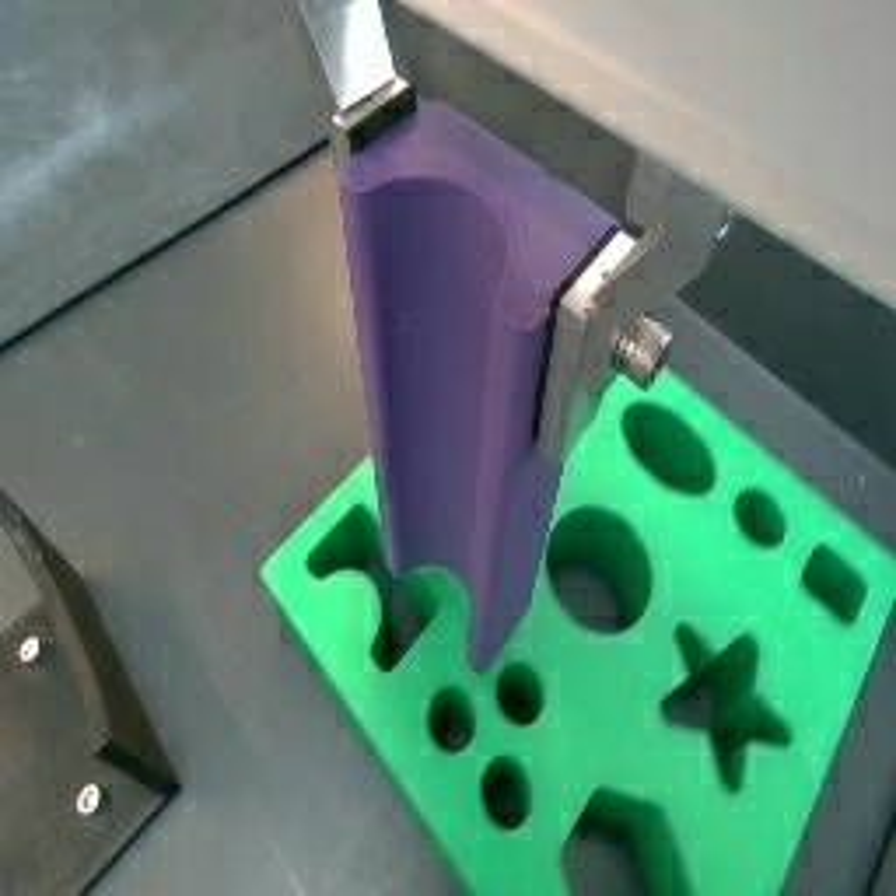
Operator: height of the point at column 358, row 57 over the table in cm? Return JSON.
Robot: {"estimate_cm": 23}
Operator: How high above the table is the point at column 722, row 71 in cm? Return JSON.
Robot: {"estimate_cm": 26}
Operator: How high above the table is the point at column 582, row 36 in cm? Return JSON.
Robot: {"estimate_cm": 25}
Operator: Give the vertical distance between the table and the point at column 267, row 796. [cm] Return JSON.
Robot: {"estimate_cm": 0}
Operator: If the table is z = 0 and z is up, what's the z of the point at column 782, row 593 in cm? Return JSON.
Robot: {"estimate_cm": 5}
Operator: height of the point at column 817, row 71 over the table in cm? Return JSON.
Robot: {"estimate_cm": 26}
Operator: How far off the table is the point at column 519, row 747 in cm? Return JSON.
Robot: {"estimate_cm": 5}
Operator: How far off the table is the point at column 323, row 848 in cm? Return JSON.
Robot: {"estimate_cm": 0}
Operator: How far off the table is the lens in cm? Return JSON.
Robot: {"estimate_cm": 29}
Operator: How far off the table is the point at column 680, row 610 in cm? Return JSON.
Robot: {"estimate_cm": 5}
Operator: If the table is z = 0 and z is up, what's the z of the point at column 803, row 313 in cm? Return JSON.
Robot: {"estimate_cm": 4}
